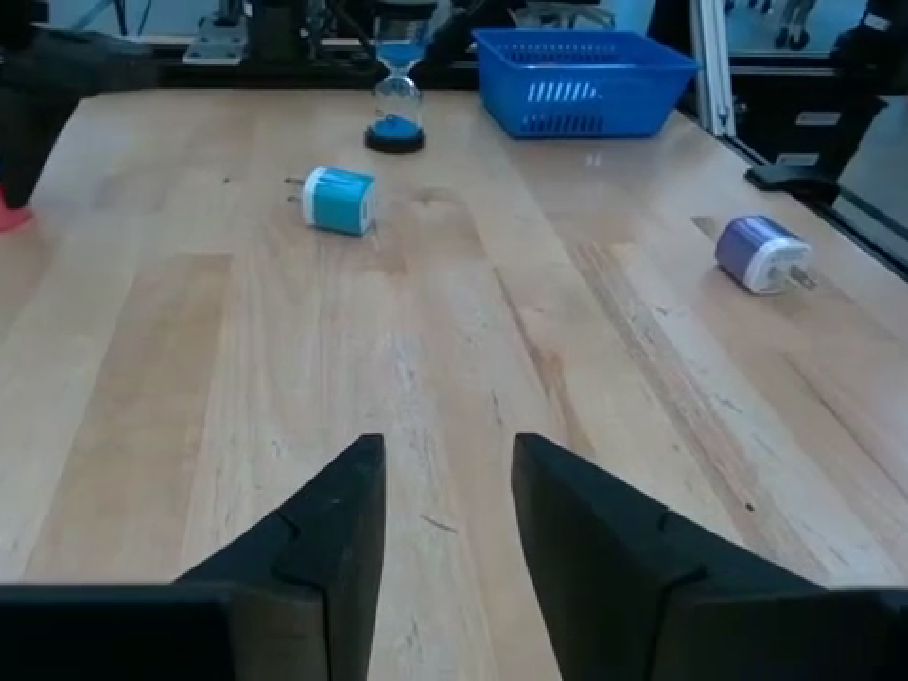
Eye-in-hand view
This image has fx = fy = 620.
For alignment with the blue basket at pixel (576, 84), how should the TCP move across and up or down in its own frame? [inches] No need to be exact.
5 inches to the right, 3 inches up
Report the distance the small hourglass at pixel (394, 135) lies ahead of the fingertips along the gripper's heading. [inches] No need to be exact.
15 inches
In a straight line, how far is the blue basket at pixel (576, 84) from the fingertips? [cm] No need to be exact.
42 centimeters
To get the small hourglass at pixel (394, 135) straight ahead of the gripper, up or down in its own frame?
up
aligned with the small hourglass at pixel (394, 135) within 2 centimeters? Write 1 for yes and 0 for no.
0
